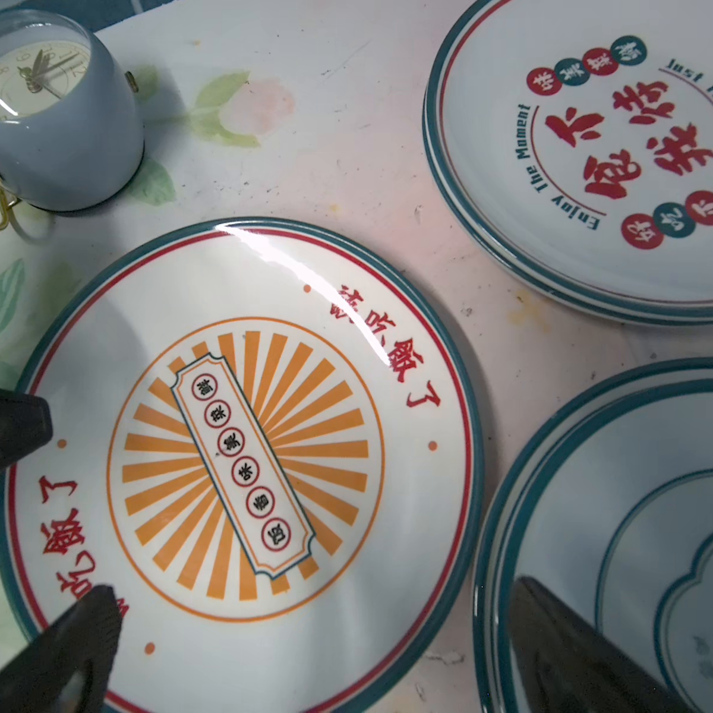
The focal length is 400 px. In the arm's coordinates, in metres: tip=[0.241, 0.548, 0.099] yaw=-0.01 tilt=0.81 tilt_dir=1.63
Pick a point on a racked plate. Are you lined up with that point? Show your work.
Racked plate: at (252, 481)
Spot straight below the gripper: (316, 570)
Error right in the picture ≈ -0.027 m
Error up in the picture ≈ 0.034 m
Picture right, in the arm's axes = (cos(yaw), sin(yaw)) = (cos(-0.01), sin(-0.01)) = (1.000, -0.010)
Picture up, in the arm's axes = (-sin(yaw), cos(yaw)) = (0.010, 1.000)
Move = error right × picture right + error up × picture up = -0.027 × (1.000, -0.010) + 0.034 × (0.010, 1.000) = (-0.027, 0.034) m
Goal = tip + move = (0.241, 0.548) + (-0.027, 0.034) = (0.214, 0.582) m
Distance to move = √((-0.027)² + 0.034²) = 0.043 m
Lined up (within 0.02 m)? 0.043 ≥ 0.02, so no
